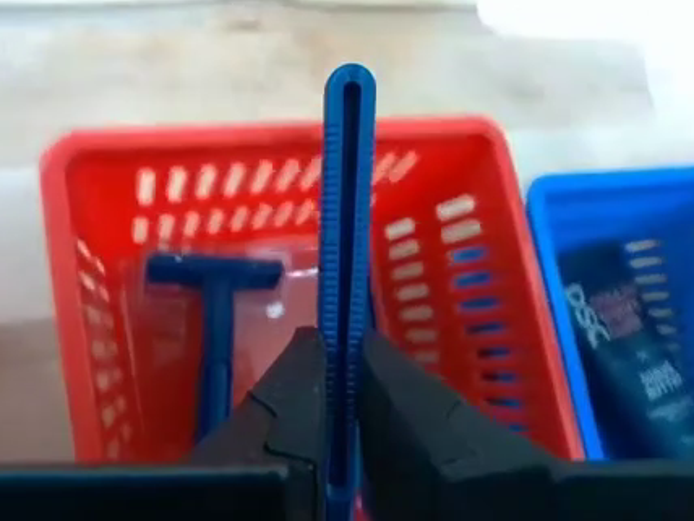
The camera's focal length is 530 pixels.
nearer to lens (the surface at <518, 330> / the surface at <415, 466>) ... the surface at <415, 466>
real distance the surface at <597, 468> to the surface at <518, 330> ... 0.115 metres
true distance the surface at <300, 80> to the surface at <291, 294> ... 0.081 metres
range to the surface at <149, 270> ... 0.143 metres
